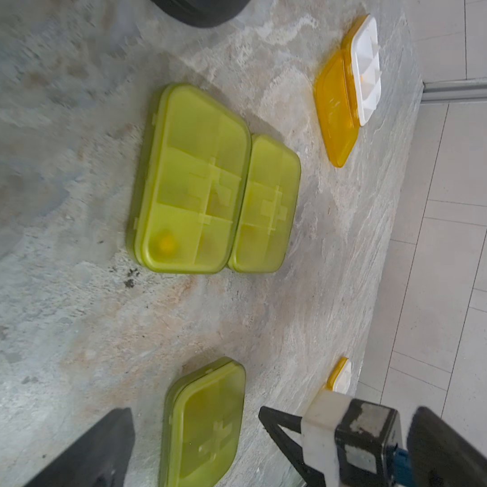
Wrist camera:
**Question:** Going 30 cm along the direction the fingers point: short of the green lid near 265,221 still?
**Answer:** No

